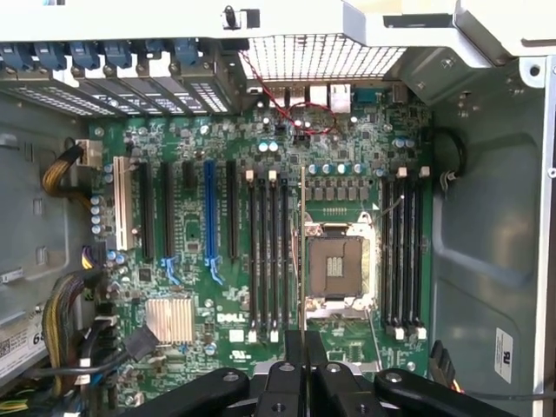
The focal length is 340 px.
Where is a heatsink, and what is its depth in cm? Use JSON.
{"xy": [170, 316], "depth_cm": 33.1}
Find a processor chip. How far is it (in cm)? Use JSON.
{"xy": [334, 256], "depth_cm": 32.8}
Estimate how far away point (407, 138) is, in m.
0.318
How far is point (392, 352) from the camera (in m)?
0.333
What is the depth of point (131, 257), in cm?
33.4
